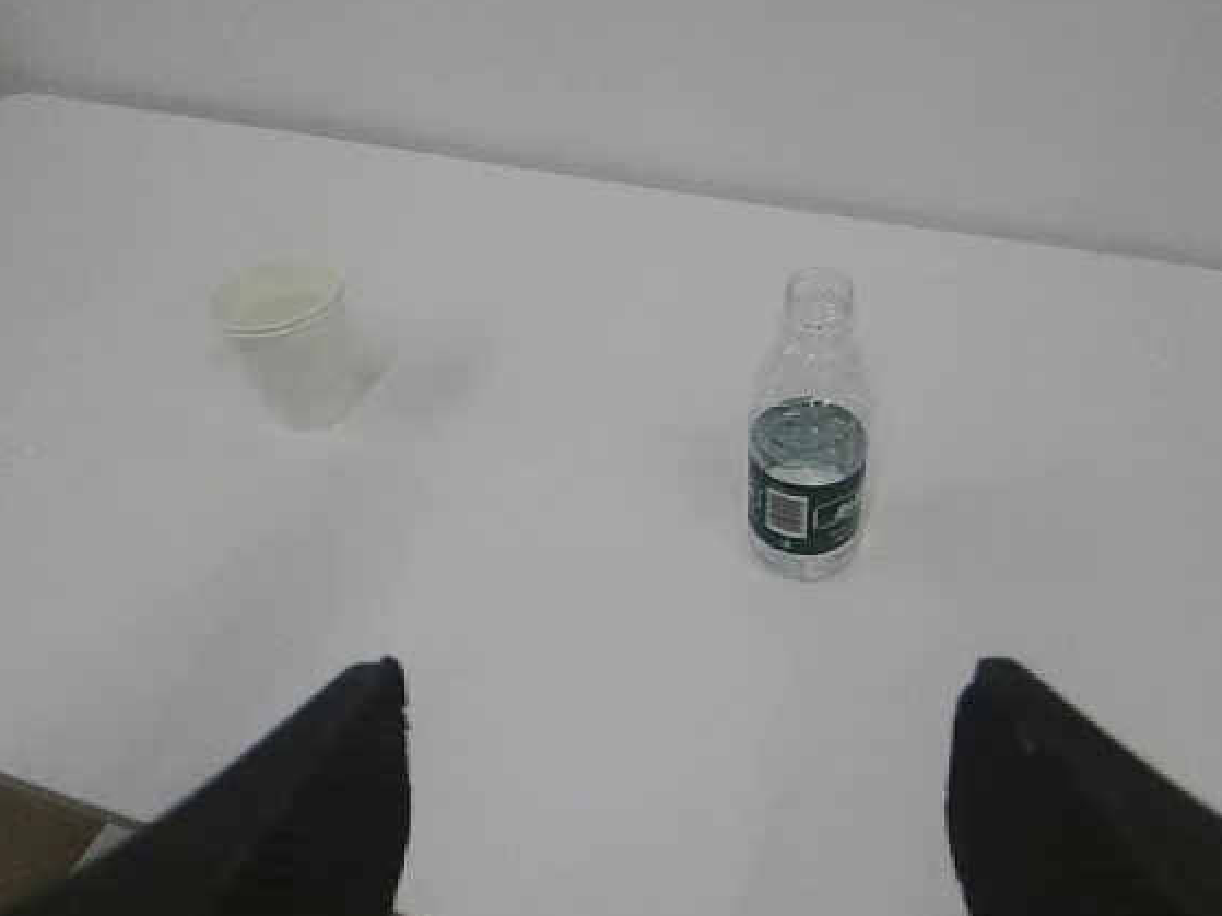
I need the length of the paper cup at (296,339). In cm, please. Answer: 10 cm
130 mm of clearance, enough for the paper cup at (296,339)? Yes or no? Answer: yes
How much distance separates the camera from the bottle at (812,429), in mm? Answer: 497 mm
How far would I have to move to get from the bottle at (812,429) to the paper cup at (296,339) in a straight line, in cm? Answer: 31 cm
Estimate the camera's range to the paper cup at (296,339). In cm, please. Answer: 61 cm
